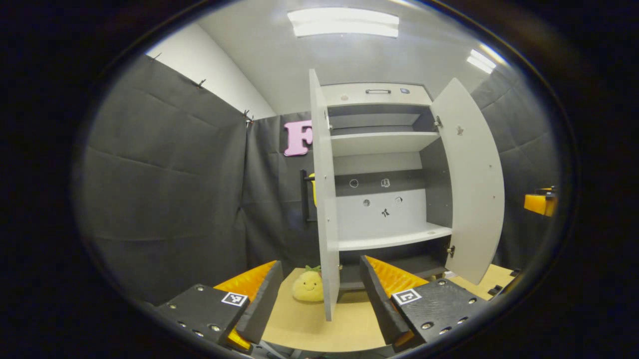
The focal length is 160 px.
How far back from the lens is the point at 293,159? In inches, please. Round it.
45 in
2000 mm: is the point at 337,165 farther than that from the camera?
No
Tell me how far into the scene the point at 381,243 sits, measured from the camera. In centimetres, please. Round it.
51 cm
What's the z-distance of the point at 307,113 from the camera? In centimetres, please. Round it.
123 cm
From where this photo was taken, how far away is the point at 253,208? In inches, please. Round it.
43 in
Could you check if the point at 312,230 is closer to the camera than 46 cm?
No
